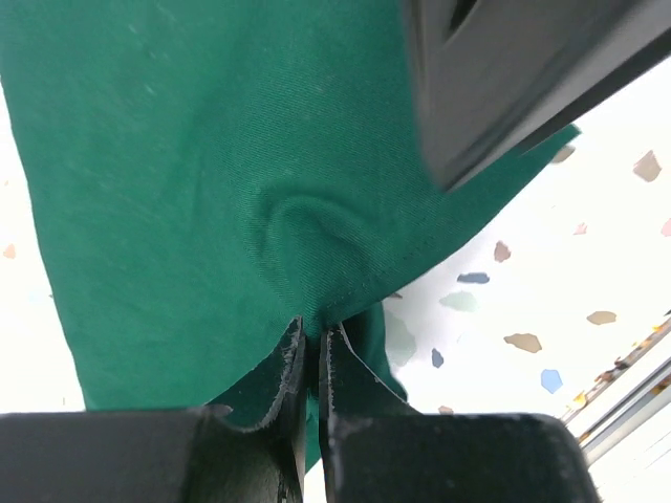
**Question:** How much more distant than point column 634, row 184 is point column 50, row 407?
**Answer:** 17 cm, approximately.

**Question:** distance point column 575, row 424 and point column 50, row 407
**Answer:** I'd say 41 cm.

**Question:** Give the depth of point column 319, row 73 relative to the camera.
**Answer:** It's 15 cm away.

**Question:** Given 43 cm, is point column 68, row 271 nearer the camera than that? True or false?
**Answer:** True

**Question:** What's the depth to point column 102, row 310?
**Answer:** It's about 24 cm away.

